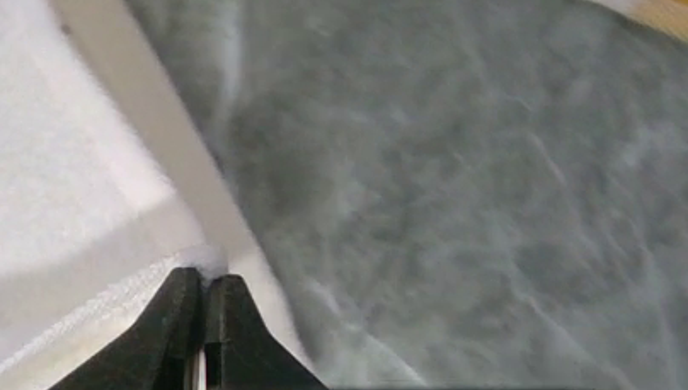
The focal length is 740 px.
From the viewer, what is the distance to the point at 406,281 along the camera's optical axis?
0.189m

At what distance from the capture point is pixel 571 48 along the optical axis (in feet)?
0.584

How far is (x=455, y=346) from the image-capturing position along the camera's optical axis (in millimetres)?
188

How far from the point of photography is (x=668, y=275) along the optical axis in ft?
0.585

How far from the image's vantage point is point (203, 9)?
193 millimetres

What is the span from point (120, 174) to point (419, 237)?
77 millimetres

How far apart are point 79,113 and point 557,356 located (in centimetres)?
13.2

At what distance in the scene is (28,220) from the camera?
0.617 feet

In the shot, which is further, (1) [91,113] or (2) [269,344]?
(1) [91,113]

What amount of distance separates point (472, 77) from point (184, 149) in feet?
0.241

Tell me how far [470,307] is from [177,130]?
0.284 feet

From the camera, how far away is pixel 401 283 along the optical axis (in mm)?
189

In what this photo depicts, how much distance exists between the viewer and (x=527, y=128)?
0.181m

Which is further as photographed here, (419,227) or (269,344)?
(419,227)

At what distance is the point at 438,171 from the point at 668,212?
5.1 centimetres

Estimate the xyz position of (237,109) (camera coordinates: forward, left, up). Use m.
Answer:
(0.194, 0.028, 0.022)

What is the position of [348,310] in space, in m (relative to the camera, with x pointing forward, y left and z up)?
(0.193, 0.000, -0.030)

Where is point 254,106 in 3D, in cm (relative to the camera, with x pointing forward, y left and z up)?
(19.3, 2.4, 2.3)

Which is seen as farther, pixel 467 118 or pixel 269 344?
pixel 467 118

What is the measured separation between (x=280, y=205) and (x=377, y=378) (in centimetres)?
5.1

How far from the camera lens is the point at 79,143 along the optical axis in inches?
7.22
